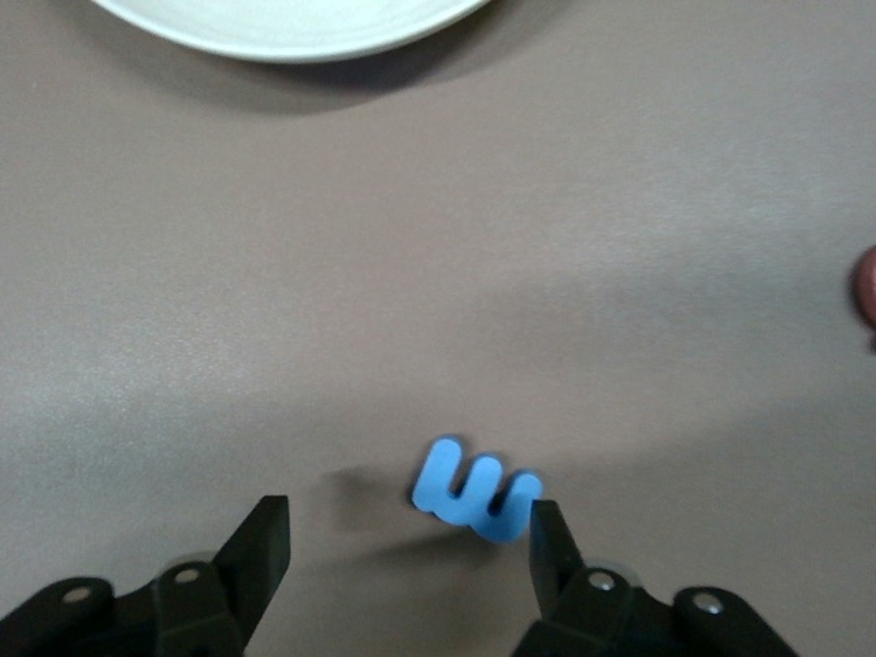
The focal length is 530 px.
What's the horizontal offset of the cream-white plate seen at <263, 30> from the tool tip in this view? Tell me briefly.
Should be 2 inches left.

